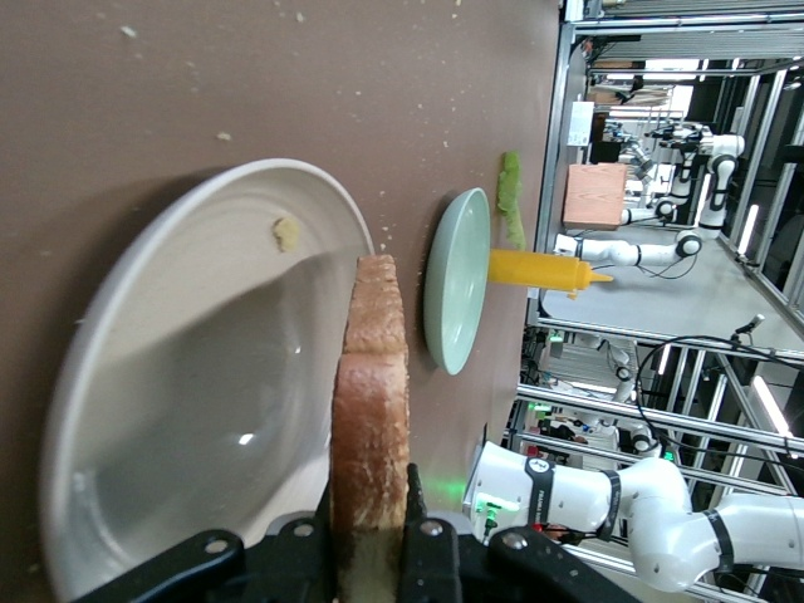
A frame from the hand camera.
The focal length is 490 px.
**Question:** Taking the point where the gripper's fingers meet when closed as the origin, give the x, y, z location of the slice in inches along the camera axes, x right, y down, z forward.
**Answer:** [0.1, -1.7, -1.6]

